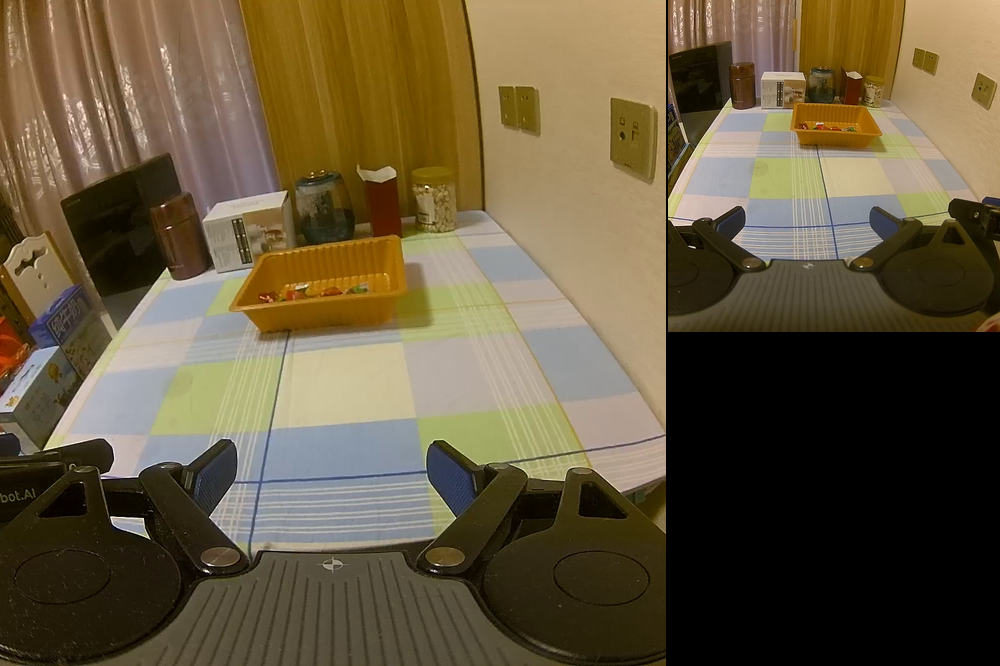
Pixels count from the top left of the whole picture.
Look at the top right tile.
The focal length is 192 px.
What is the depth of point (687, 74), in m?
0.798
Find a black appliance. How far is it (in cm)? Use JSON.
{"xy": [700, 77], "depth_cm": 82.5}
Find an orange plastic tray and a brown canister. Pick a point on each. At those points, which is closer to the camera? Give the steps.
Orange plastic tray: pixel (874, 129), depth ≈ 56.5 cm
Brown canister: pixel (742, 85), depth ≈ 69.7 cm
Compare the depths: 56.5 < 69.7
Answer: orange plastic tray
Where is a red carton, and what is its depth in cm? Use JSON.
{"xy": [850, 87], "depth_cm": 75.8}
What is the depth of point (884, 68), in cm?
83.5
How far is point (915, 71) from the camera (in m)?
0.685
